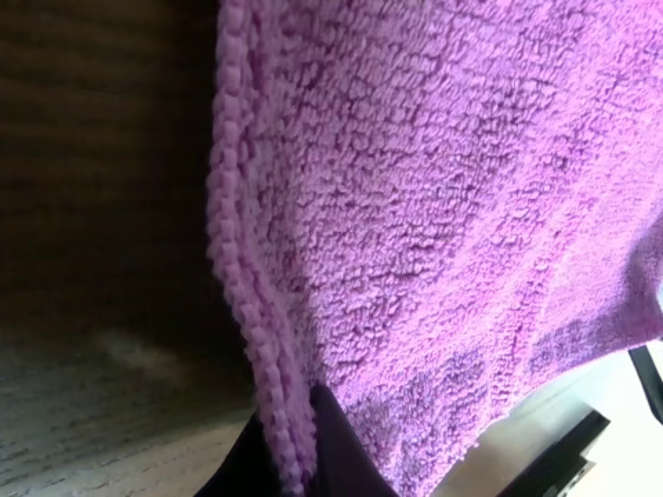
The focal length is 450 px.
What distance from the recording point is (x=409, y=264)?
0.10 meters

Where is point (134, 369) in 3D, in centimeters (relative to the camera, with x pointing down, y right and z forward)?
(1.9, -3.1, 6.9)

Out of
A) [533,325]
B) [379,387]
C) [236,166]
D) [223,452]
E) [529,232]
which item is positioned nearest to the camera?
[236,166]

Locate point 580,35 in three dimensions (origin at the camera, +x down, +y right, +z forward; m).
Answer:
(-0.050, 0.058, 0.108)

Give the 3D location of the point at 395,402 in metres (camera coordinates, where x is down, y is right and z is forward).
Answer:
(0.044, 0.018, 0.129)

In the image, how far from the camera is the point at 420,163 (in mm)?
90

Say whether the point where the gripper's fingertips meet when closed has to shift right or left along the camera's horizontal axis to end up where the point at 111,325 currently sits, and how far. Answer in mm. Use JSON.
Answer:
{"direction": "left", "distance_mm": 23}

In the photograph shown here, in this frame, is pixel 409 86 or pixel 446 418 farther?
pixel 446 418

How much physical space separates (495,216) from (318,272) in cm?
6.0

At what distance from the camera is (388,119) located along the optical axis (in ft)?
0.26

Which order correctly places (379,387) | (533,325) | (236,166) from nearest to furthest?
(236,166)
(379,387)
(533,325)

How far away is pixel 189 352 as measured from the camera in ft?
0.24

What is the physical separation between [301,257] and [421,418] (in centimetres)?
8.8

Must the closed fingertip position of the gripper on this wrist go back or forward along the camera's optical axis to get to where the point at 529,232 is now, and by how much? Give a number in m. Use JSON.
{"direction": "forward", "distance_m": 0.046}

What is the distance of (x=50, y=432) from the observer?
6.3cm

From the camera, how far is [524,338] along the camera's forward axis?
0.18 metres

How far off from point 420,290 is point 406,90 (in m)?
0.05

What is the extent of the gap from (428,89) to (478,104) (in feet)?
0.06

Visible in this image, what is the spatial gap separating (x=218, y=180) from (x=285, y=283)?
0.03 meters

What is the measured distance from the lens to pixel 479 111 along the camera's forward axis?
0.313ft

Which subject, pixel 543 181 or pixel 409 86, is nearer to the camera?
pixel 409 86

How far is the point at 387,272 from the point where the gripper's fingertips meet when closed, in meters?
0.04

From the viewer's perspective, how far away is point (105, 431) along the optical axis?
0.07m

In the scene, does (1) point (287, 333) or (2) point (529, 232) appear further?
(2) point (529, 232)

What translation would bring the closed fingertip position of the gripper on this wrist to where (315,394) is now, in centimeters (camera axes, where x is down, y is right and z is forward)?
(-0.6, 0.5, -0.9)

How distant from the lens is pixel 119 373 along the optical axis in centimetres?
6.7

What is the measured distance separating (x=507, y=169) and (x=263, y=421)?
0.08 metres
